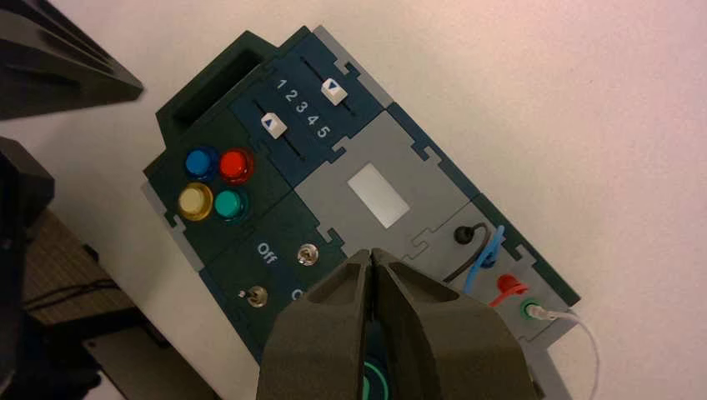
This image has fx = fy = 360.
[request] Say which is more distant from the camera: pixel (147,245) or pixel (241,251). Return JSON.
[reply] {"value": "pixel (147,245)"}
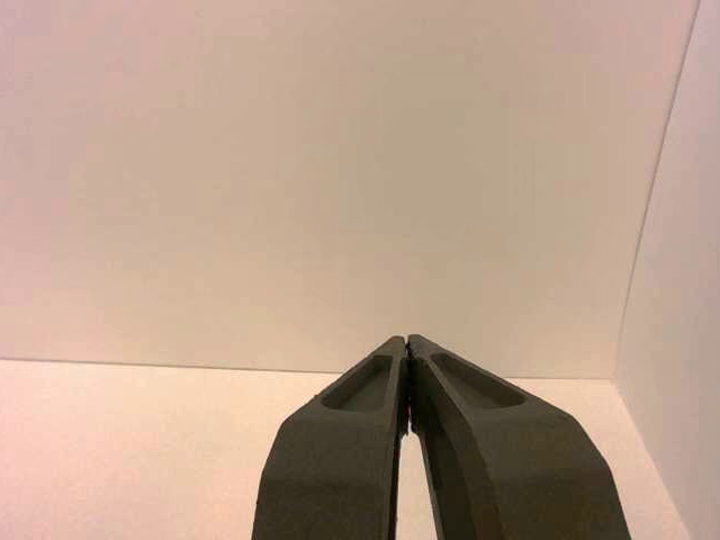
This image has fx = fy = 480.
[request] Say which is more distant from the camera: pixel (538,411) or pixel (458,369). Return JSON.
[reply] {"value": "pixel (458,369)"}
